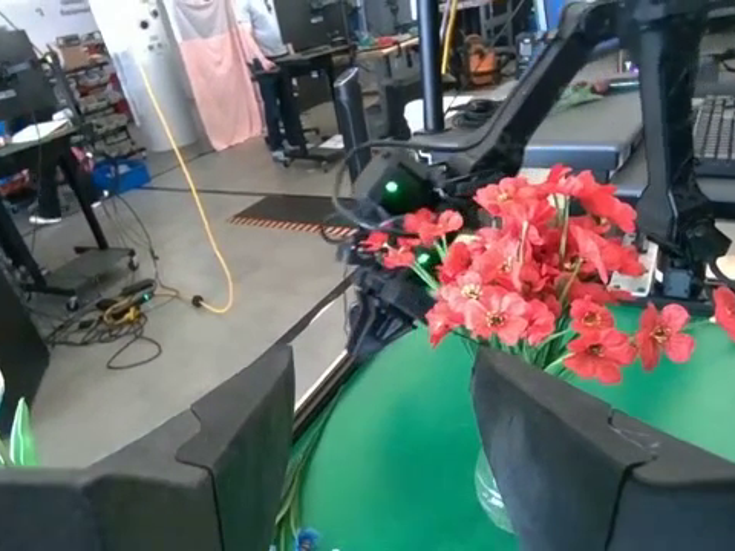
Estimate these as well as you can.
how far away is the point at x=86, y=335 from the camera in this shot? Depth: 2.67 meters.
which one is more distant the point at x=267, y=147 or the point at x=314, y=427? The farther one is the point at x=267, y=147.
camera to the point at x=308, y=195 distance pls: Depth: 4.02 meters.
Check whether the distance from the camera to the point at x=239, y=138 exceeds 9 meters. No
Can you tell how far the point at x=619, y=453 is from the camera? About 0.06 meters from the camera.
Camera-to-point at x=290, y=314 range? About 2.52 meters from the camera.
